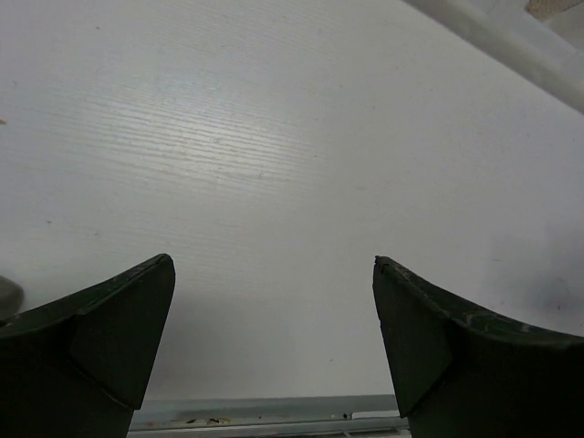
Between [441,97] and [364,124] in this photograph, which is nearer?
[364,124]

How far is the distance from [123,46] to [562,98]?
51.4 cm

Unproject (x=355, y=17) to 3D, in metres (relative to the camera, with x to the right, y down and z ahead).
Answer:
(0.069, -0.201, 0.348)

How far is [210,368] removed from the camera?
308 millimetres

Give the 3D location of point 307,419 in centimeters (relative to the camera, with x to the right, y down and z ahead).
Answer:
(2.2, 18.8, 34.0)

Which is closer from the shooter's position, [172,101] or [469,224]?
[172,101]

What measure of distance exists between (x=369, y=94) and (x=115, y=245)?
0.893 ft

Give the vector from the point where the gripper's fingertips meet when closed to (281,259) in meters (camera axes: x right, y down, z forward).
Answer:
(0.002, 0.017, 0.178)

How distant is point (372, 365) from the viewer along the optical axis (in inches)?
14.27

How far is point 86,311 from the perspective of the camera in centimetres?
8.6

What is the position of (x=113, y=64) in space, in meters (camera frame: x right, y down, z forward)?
(-0.134, -0.123, 0.277)

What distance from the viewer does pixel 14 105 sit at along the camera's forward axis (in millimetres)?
256

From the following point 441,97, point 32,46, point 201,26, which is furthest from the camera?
point 441,97

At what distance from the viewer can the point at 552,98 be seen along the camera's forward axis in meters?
0.447

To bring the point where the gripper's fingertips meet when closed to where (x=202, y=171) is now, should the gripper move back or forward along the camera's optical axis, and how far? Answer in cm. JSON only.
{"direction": "forward", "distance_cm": 15.3}

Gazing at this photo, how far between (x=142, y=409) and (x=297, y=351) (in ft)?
0.458

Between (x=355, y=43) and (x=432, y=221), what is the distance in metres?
0.200

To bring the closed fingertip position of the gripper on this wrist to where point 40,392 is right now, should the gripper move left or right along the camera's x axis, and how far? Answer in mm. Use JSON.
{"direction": "left", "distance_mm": 43}

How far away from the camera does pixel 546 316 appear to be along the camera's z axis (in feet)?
1.476

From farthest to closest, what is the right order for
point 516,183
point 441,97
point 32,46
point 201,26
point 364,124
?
point 516,183
point 441,97
point 364,124
point 201,26
point 32,46

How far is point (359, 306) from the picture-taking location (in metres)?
0.356

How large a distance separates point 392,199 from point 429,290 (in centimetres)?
27.7

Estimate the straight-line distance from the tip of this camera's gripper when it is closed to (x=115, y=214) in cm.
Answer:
18.5

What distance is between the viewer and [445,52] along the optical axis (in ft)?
1.273

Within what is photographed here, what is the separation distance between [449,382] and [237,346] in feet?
0.851

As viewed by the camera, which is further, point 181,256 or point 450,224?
point 450,224

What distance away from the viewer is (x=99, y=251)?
277 mm
